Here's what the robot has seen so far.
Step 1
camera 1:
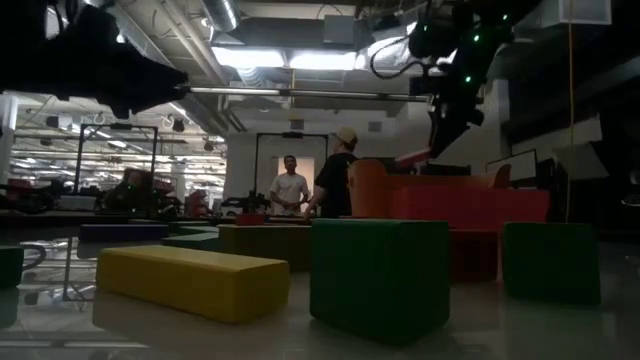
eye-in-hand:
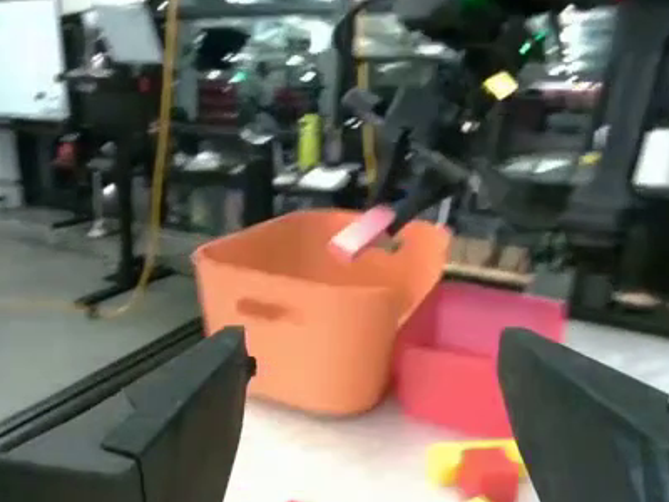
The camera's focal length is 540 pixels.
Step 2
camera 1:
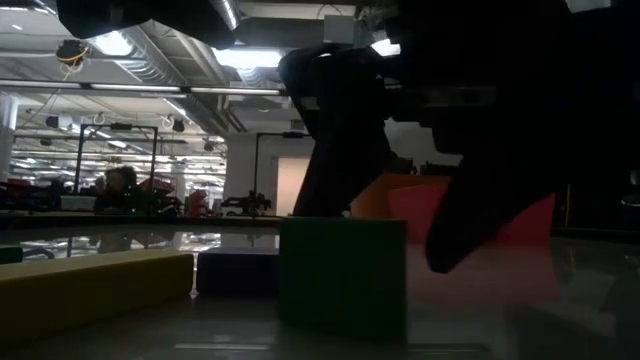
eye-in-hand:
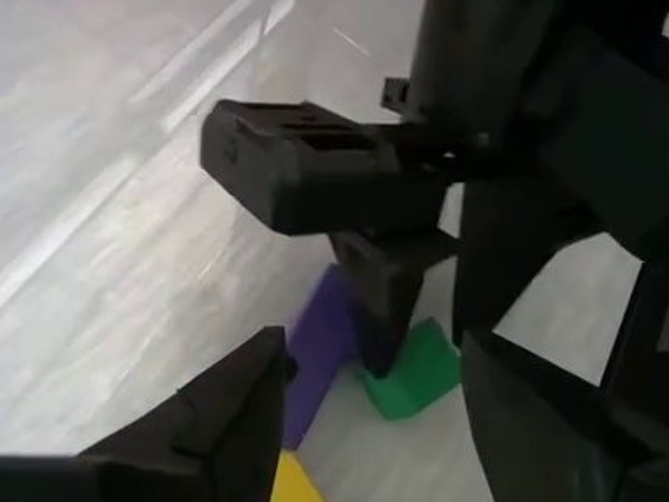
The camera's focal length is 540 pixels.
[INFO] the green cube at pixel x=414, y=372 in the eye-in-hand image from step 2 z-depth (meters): 0.22
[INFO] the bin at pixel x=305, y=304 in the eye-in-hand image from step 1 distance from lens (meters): 0.41
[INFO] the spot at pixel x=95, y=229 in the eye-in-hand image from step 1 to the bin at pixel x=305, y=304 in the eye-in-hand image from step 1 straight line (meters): 4.26
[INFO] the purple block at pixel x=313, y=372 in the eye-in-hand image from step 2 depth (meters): 0.22
